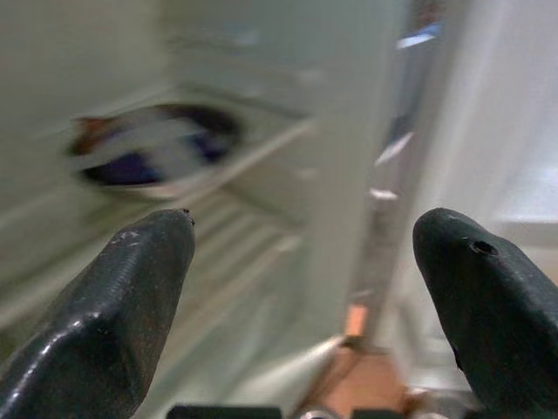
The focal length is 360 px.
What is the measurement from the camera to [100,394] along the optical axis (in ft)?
0.198

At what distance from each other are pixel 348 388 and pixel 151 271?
69.7 centimetres

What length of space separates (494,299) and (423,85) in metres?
0.311

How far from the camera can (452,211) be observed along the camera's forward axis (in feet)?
0.326

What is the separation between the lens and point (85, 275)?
6.5 centimetres

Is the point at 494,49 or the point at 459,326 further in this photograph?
the point at 494,49

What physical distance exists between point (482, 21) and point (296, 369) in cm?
58.5

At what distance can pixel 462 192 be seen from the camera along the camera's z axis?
36.5cm

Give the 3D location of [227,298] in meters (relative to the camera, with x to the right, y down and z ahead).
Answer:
(-0.074, 0.113, 0.456)

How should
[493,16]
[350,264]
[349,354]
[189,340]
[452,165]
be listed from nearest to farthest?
[493,16], [452,165], [189,340], [350,264], [349,354]

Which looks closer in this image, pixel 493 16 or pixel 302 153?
pixel 493 16

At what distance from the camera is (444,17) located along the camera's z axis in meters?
0.291

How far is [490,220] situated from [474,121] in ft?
0.343

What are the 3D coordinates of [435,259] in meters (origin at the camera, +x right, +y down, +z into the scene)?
(0.038, 0.012, 0.088)

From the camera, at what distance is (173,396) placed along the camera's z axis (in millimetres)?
432

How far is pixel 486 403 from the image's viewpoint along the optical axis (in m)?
0.070

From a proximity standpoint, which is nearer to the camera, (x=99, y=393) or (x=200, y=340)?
(x=99, y=393)

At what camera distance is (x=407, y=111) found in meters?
0.357

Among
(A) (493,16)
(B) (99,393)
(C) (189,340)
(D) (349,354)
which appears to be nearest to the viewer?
(B) (99,393)

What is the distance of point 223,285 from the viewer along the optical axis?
0.471m

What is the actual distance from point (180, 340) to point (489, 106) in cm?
40.3

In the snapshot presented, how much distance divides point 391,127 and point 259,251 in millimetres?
259

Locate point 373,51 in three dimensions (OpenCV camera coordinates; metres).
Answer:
(0.088, -0.157, 0.342)
